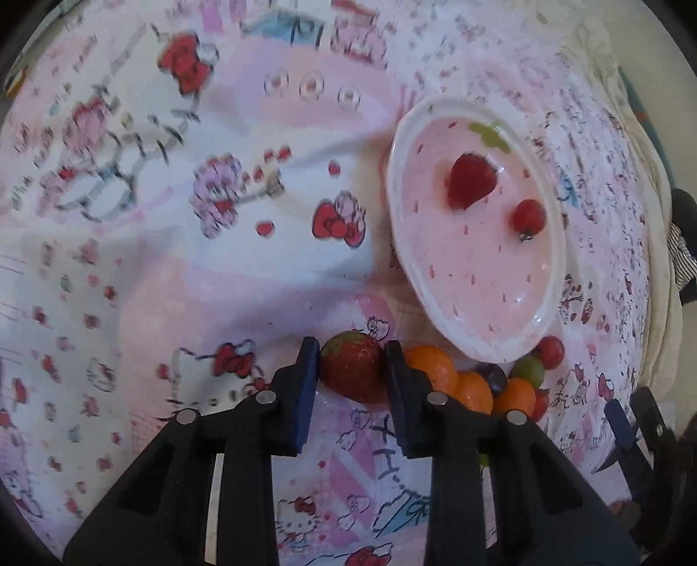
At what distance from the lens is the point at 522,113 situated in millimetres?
206

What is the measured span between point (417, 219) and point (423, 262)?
0.092 feet

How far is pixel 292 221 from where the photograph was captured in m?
0.13

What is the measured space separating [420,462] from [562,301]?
22.1 cm

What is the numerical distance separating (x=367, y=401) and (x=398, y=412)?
0.05 metres

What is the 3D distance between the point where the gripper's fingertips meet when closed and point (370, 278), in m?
0.04

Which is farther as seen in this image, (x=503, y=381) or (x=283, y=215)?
(x=503, y=381)

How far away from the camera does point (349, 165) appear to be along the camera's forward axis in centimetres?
14.2

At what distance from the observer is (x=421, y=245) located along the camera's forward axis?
0.16 meters

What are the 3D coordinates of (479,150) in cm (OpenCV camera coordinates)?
(10.9, -10.8, 18.8)

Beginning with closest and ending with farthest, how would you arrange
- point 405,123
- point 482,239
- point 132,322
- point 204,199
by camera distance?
point 132,322 < point 204,199 < point 405,123 < point 482,239

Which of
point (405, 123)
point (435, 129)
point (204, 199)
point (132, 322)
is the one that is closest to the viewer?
point (132, 322)

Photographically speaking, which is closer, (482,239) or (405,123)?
(405,123)

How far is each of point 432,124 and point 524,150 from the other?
11.0 cm

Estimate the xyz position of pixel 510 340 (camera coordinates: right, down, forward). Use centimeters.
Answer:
(11.8, 4.5, 16.9)

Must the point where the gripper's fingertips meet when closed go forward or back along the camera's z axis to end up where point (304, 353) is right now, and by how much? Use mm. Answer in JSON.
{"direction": "back", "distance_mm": 27}

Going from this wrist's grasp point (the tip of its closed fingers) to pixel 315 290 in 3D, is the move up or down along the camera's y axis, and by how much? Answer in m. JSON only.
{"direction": "up", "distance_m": 0.030}

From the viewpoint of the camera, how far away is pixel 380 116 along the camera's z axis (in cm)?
14.2

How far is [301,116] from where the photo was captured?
131mm

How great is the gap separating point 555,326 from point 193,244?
0.29m

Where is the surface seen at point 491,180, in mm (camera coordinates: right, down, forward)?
(98, -69, 159)

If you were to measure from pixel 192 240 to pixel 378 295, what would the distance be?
0.10 m

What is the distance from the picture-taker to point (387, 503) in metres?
0.12

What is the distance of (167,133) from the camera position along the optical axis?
10.5cm

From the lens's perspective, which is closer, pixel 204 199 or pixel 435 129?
pixel 204 199

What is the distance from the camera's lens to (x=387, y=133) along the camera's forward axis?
0.14 metres

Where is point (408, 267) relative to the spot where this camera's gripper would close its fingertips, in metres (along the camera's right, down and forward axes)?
(0.029, -0.041, 0.000)
